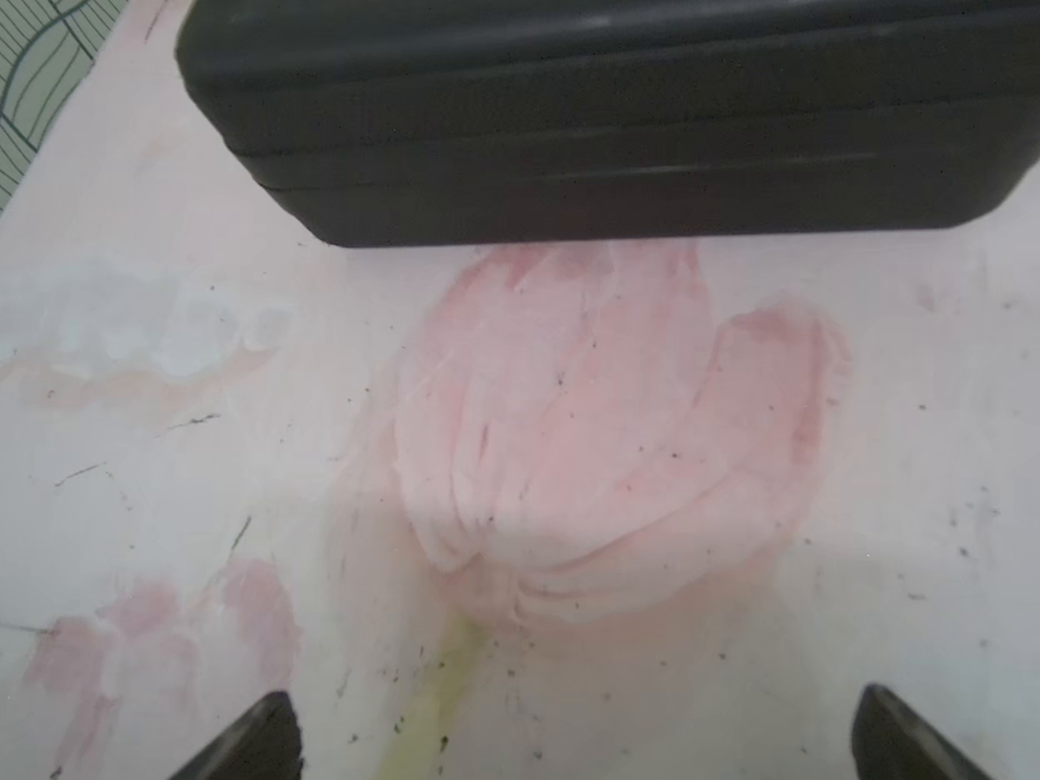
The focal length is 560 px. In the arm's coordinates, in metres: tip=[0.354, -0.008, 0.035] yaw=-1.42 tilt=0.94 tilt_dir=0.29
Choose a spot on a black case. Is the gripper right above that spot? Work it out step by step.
Black case: pixel (456, 79)
Where the gripper would land: (595, 719)
Offset right in the image ~ -0.015 m
Offset up in the image ~ 0.105 m
Image right, in the arm's axes = (cos(yaw), sin(yaw)) = (cos(-1.42), sin(-1.42)) = (0.150, -0.989)
Image up, in the arm's axes = (-sin(yaw), cos(yaw)) = (0.989, 0.150)
Move = offset right * image right + offset up * image up = -0.015 * (0.150, -0.989) + 0.105 * (0.989, 0.150) = (0.102, 0.031) m
New position = tip + move = (0.354, -0.008) + (0.102, 0.031) = (0.456, 0.023) m
Length of the move = sqrt(0.102**2 + 0.031**2) = 0.107 m
Lined up (within 0.02 m)? 0.107 >= 0.02, so no
